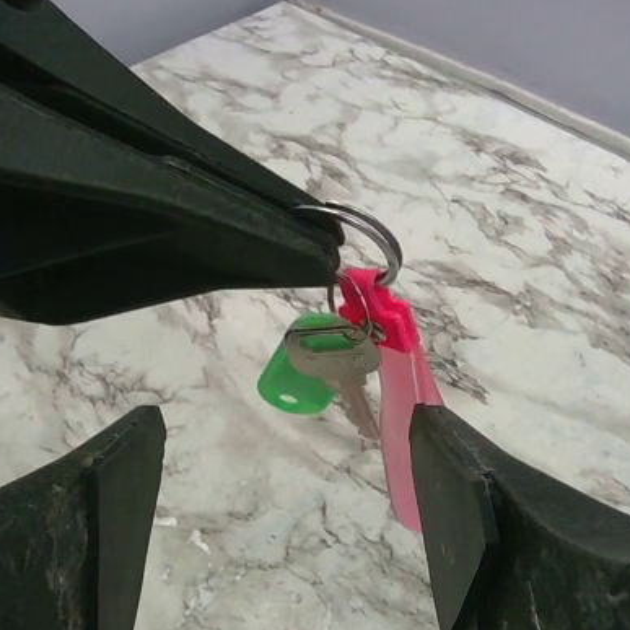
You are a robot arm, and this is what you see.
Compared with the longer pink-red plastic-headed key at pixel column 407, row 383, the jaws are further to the left in the image.
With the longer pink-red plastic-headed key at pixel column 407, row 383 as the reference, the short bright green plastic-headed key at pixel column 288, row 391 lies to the left in the picture.
